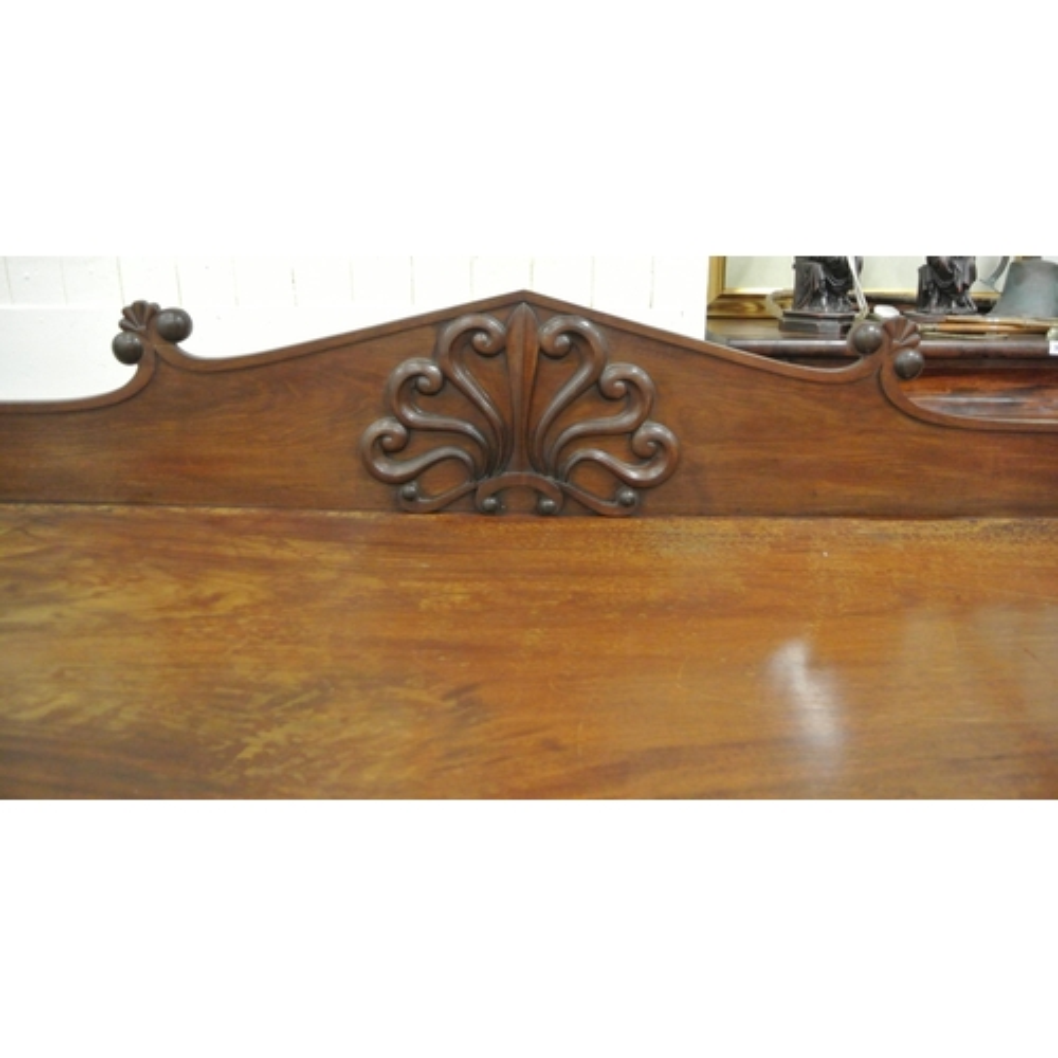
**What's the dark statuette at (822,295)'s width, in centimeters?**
10.9 centimeters or so.

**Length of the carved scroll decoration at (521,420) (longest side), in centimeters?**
Estimated 34.4 centimeters.

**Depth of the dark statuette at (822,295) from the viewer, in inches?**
It's roughly 93.9 inches from the lens.

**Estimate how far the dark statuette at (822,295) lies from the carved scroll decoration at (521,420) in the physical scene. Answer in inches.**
About 34.1 inches apart.

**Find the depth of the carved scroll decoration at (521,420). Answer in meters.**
It's roughly 1.705 meters from the lens.

